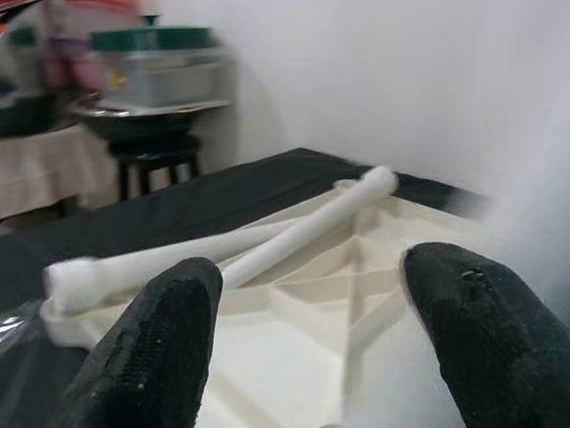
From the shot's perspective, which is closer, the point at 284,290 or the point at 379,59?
the point at 284,290

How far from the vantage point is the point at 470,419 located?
7.3cm

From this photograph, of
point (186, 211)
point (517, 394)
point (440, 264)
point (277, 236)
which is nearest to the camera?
point (517, 394)

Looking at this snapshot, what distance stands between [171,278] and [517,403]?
0.065 m

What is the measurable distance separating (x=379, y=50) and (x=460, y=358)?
0.856 metres

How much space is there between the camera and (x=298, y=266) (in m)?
0.504

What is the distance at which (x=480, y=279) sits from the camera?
0.240 feet

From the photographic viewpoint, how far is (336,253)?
20.39 inches

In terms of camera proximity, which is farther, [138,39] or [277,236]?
[138,39]

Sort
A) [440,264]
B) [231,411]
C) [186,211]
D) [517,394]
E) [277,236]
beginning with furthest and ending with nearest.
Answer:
[186,211] > [277,236] > [231,411] > [440,264] > [517,394]

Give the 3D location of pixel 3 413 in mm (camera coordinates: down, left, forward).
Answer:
(170, 240, 350)

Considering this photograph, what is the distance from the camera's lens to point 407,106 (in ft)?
2.724

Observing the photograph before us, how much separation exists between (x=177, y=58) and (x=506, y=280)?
106.8 cm

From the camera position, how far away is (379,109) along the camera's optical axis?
2.856ft

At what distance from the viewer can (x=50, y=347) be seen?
417 mm

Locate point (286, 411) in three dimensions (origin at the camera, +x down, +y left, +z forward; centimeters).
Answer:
(16.1, -0.2, 33.0)

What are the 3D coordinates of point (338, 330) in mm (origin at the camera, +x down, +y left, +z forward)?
(111, -51, 386)

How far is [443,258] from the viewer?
3.39 inches

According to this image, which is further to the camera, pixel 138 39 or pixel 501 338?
pixel 138 39

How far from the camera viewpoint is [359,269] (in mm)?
499

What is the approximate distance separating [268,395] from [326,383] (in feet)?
0.169

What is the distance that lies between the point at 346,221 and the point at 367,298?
0.551 feet
